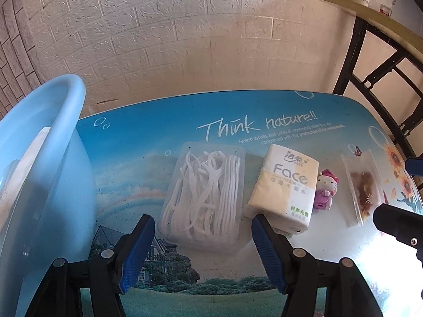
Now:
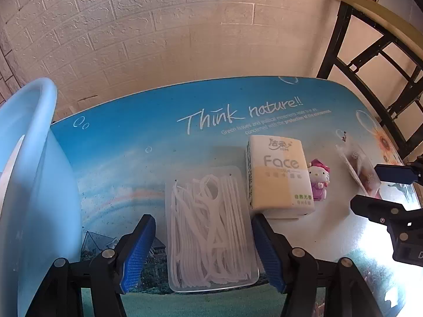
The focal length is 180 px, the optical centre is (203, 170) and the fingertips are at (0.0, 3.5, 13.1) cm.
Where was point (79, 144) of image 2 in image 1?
[99, 143]
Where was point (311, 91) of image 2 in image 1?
[327, 106]
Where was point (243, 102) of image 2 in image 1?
[261, 114]
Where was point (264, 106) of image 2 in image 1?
[280, 119]
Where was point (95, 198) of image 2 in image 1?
[111, 194]
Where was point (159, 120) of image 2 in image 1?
[179, 126]
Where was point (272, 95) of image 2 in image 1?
[289, 109]
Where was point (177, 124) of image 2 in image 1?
[196, 131]
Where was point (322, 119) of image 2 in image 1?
[335, 133]
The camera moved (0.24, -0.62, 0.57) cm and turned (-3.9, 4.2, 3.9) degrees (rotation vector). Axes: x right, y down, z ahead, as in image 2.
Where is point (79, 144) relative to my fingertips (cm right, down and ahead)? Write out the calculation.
Match in image 1: (99, 143)
Lens distortion: too large to triangulate
Estimated depth ≈ 17.2 cm
Right of the camera ≈ -14.3 cm
Down from the camera ≈ -3.0 cm
From the fingertips = (right, down, depth) - fingertips = (-14.3, -3.0, 17.2) - (0.0, 3.5, 13.1) = (-14.3, -6.5, 4.1) cm
Between the fingers? no
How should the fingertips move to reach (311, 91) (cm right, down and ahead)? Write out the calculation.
Match in image 1: (327, 106)
Lens distortion: too large to triangulate
Estimated depth ≈ 20.5 cm
Right of the camera ≈ 15.5 cm
Down from the camera ≈ -11.3 cm
From the fingertips = (right, down, depth) - fingertips = (15.5, -11.3, 20.5) - (0.0, 3.5, 13.1) = (15.5, -14.8, 7.4) cm
Between the fingers? no
